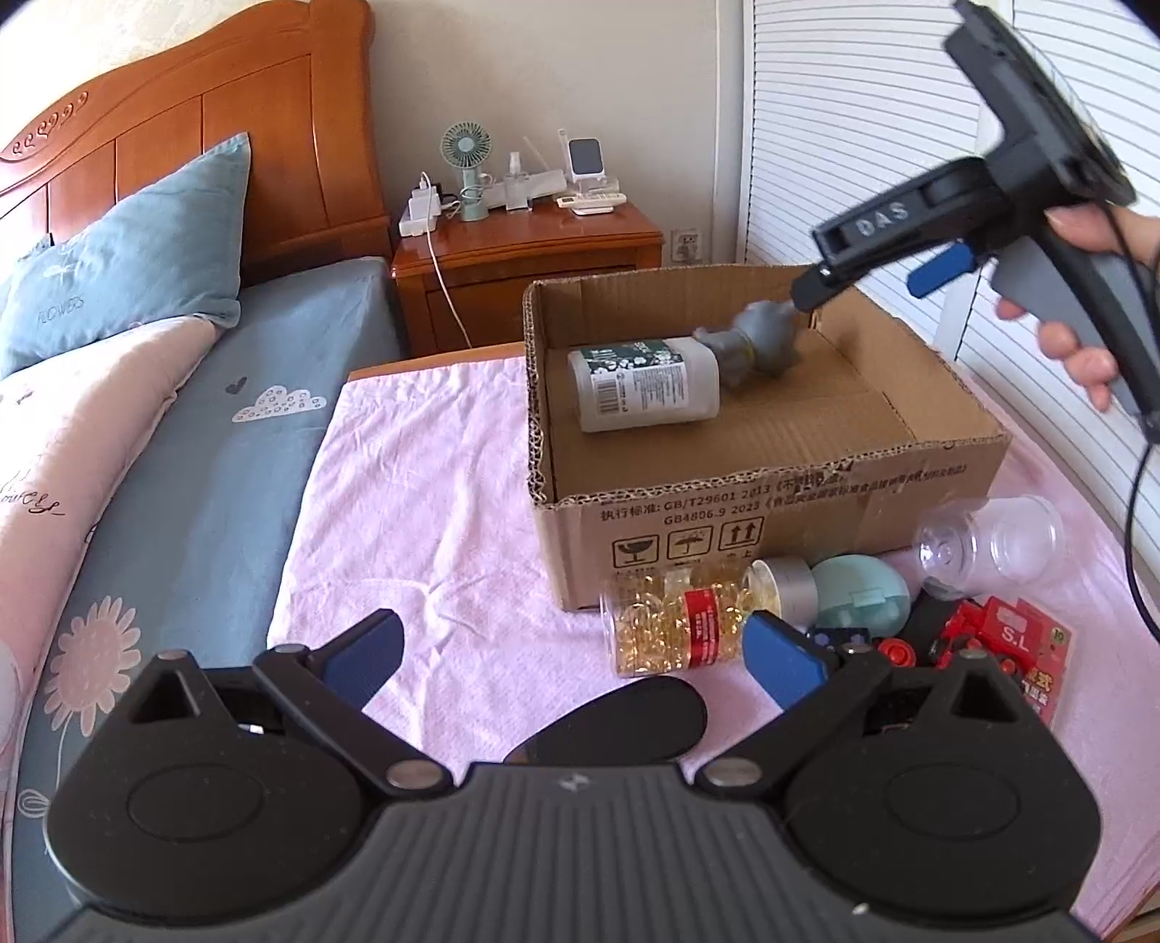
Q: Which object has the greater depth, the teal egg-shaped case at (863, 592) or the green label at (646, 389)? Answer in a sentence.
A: Between the teal egg-shaped case at (863, 592) and the green label at (646, 389), the greater distance from the camera belongs to the green label.
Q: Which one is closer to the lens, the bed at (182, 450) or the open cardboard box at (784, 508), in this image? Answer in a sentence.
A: Comparing the bed at (182, 450) and the open cardboard box at (784, 508), the smaller distance from the camera belongs to the open cardboard box.
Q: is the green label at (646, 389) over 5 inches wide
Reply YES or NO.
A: NO
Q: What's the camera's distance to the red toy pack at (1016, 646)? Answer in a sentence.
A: The red toy pack at (1016, 646) appears at a camera distance of 6.8 inches.
